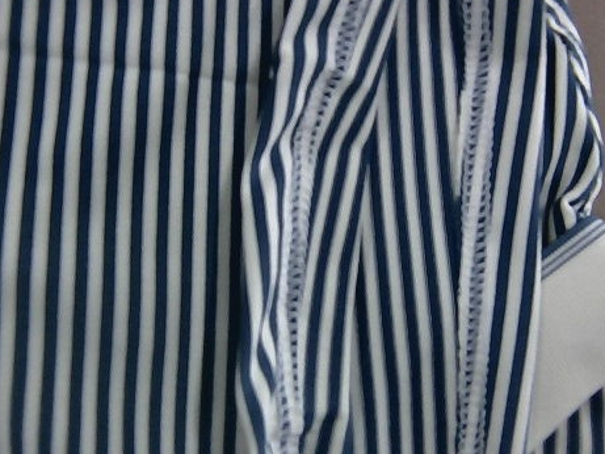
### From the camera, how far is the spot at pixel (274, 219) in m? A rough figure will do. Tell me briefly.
The camera is separated from the spot at pixel (274, 219) by 0.16 meters.

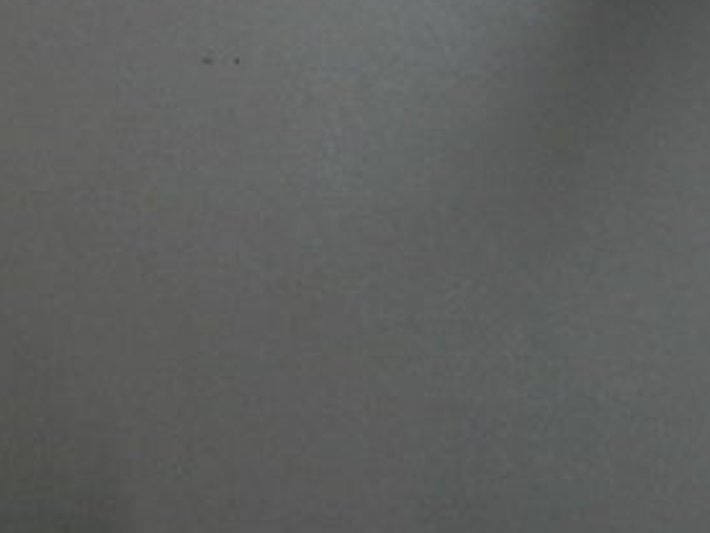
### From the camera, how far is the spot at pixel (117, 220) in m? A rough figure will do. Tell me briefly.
The camera is separated from the spot at pixel (117, 220) by 0.26 meters.

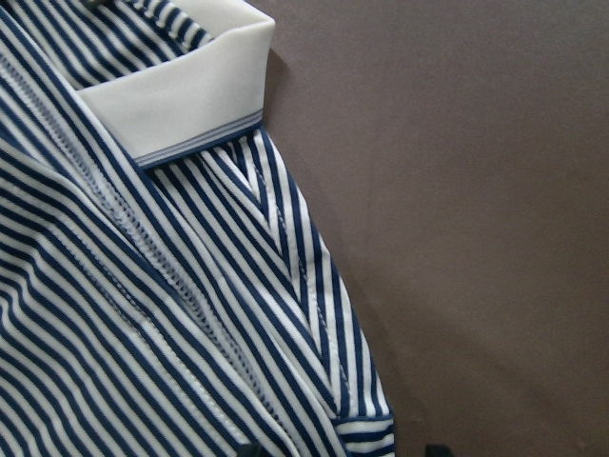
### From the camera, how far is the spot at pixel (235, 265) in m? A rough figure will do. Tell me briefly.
The camera is separated from the spot at pixel (235, 265) by 0.17 meters.

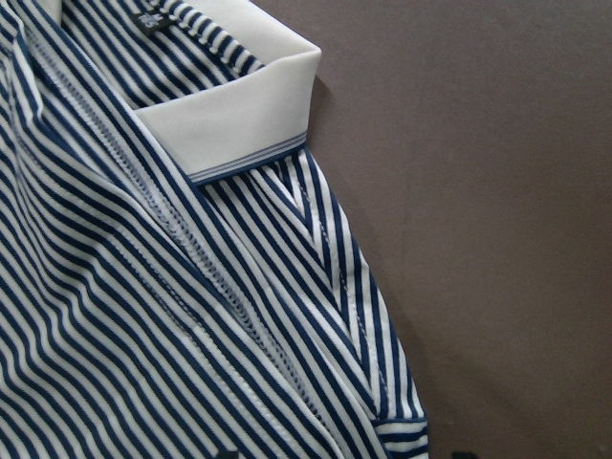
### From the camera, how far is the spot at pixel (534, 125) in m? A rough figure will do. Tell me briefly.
The camera is separated from the spot at pixel (534, 125) by 0.19 meters.

